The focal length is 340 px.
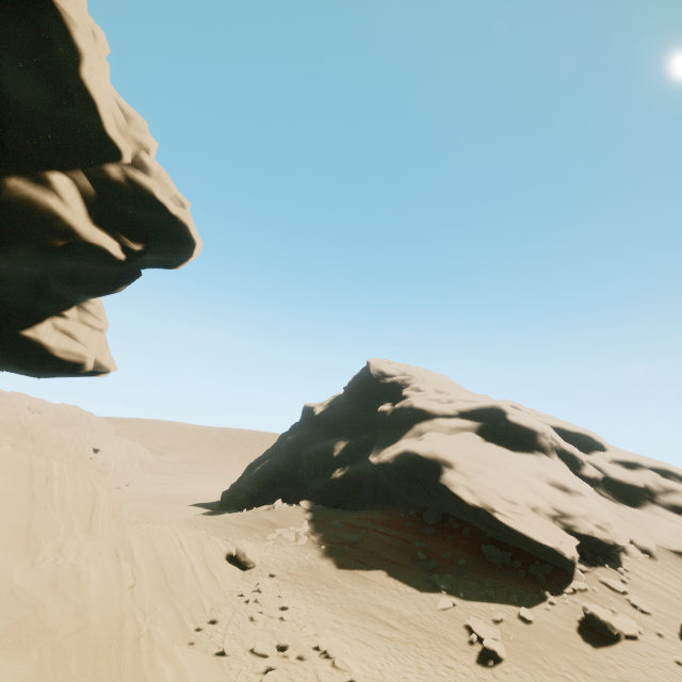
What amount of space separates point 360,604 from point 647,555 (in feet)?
64.1

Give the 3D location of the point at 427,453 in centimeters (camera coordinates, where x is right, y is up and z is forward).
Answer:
(661, -856, 2595)

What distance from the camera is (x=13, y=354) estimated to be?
28.7ft

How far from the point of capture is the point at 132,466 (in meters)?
77.6

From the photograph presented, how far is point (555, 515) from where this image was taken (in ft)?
69.8

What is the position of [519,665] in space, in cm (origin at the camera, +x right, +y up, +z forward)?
(681, -1239, 1302)

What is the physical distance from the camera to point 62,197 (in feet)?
23.1

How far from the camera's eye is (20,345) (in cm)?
870

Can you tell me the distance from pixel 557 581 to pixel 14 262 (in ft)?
84.2

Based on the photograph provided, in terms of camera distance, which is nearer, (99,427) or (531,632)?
(531,632)

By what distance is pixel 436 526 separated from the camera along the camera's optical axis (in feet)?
77.0

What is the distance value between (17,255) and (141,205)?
2.76 metres

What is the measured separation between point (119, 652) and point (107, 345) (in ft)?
27.6

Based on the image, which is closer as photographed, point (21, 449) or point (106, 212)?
point (106, 212)

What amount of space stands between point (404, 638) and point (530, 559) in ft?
31.6

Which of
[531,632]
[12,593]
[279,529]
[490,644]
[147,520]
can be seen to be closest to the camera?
[12,593]

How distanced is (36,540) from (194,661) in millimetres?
6332

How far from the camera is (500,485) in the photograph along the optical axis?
890 inches

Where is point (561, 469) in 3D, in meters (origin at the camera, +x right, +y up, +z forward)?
(16.85, -9.83, 26.11)

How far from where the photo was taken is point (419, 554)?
67.6ft

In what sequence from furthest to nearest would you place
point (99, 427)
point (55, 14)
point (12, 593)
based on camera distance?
point (99, 427)
point (12, 593)
point (55, 14)

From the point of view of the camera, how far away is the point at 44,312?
883 cm

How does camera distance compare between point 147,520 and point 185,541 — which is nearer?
point 185,541
